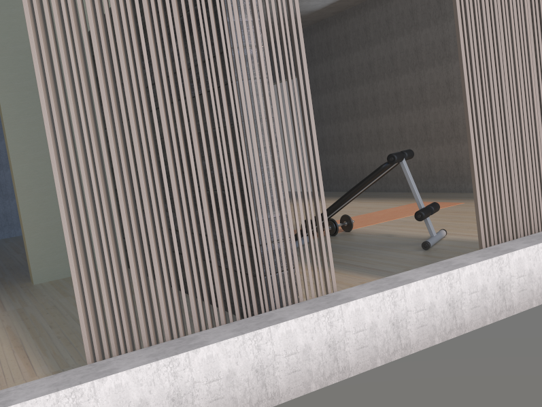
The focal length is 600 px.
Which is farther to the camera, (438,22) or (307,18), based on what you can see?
(307,18)

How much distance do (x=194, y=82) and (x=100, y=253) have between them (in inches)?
29.3

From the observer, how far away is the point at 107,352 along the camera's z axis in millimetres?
2232

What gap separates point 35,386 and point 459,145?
6.42 metres

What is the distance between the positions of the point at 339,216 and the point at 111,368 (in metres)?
5.15

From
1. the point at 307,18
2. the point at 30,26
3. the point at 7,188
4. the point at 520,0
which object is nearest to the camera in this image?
the point at 30,26

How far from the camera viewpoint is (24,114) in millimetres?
5375

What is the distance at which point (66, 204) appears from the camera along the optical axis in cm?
218

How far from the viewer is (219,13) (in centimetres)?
241

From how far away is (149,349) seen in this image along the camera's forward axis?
7.37 ft

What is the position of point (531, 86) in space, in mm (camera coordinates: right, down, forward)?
(1441, -645, 3295)

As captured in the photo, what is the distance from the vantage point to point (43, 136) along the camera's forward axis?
545 cm

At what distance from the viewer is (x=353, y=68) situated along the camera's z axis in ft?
29.8

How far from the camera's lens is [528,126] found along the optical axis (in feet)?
10.8

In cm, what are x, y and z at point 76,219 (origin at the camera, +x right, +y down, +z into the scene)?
(-70, 6, 219)

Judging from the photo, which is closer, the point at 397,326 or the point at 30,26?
the point at 30,26

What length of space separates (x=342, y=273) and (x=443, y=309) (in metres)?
1.44

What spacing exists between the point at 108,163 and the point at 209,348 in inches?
30.3

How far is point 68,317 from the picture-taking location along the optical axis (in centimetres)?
404

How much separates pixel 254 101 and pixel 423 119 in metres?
5.89

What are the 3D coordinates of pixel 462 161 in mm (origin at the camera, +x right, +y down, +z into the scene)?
(2390, -523, 7477)

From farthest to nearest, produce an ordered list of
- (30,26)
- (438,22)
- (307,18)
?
1. (307,18)
2. (438,22)
3. (30,26)

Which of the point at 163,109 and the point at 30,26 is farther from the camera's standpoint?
the point at 163,109
